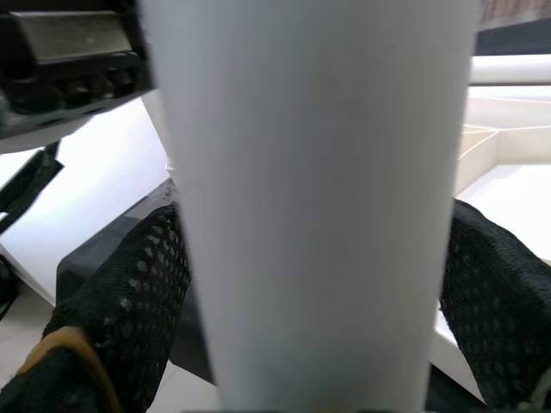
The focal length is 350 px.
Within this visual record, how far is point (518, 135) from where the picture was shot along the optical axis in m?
0.30

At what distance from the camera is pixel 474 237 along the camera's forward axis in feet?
0.23

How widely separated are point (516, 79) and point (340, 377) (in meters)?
0.44

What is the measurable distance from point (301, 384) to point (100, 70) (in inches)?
3.19

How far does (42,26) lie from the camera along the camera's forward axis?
70 millimetres

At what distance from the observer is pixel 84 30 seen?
0.08m

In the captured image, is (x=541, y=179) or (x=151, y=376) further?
(x=541, y=179)

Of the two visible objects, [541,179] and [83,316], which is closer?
[83,316]

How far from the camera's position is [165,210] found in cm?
8.2

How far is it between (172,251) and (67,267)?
16.33 inches

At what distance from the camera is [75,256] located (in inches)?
17.05

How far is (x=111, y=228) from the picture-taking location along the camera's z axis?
0.47 meters

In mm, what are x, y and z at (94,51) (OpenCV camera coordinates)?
(-41, -35, 80)

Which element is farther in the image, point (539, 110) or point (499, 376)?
point (539, 110)

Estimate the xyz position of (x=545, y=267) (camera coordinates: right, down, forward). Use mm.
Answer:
(49, 11, 62)

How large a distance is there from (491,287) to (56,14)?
101mm

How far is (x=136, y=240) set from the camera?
7.0 centimetres

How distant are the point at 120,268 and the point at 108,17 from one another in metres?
0.06

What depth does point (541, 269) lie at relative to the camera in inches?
2.40

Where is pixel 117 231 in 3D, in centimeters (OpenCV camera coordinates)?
(-20.4, 3.7, 45.8)

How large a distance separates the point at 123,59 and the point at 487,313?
0.10 metres
